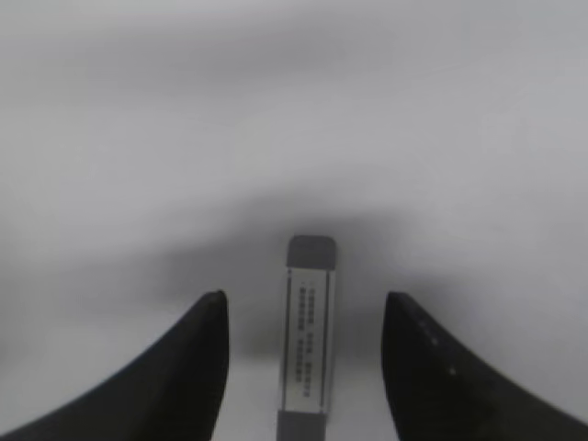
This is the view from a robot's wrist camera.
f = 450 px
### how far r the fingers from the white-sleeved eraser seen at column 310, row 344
21 mm

